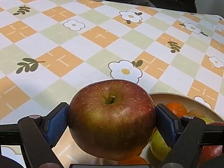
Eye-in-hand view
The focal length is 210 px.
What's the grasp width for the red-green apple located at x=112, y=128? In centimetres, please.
6 centimetres
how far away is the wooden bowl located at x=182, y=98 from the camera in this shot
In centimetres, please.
It's roughly 28 centimetres from the lens.
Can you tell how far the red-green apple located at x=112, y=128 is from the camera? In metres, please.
About 0.12 metres.
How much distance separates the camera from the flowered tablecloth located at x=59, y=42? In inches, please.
The flowered tablecloth located at x=59, y=42 sits about 14 inches away.
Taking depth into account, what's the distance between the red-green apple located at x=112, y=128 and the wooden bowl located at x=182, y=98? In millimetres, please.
Around 189 millimetres.
